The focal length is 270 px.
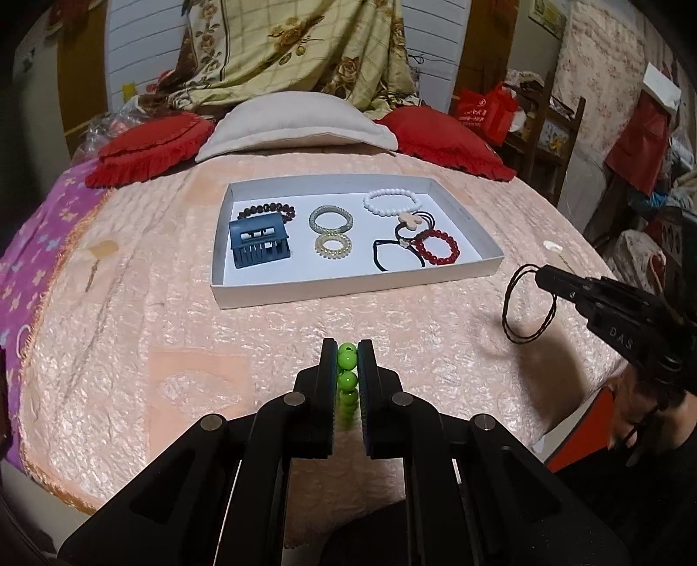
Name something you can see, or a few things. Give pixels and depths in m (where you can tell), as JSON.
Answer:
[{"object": "shallow white cardboard tray", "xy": [353, 285], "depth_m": 0.261}, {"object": "blue plastic hair clip", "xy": [259, 242], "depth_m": 0.264}, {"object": "red bead bracelet", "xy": [437, 247]}, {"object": "bed", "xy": [392, 314], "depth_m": 0.257}, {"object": "dark bead bracelet", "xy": [266, 210]}, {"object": "white bead bracelet", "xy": [392, 201]}]

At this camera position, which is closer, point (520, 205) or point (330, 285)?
point (330, 285)

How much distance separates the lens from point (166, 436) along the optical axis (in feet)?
0.49

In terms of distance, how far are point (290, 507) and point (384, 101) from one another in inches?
50.92

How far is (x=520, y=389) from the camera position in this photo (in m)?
0.21

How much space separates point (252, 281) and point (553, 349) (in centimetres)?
35.2

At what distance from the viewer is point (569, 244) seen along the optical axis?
421 mm

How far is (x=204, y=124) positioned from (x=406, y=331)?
60.0 cm

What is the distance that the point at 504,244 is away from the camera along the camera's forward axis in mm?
367

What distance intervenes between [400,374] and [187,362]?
0.601 ft

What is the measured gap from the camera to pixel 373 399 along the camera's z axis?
3.17 inches

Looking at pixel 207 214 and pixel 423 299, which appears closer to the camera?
pixel 423 299

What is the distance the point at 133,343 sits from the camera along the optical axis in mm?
194

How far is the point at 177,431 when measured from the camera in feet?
0.50

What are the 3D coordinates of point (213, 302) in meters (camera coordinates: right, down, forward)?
(-0.130, 0.017, 0.243)

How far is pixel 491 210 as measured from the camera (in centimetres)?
44.4

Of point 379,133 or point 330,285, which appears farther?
point 379,133

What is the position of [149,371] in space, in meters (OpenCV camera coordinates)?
(-0.172, 0.076, 0.181)
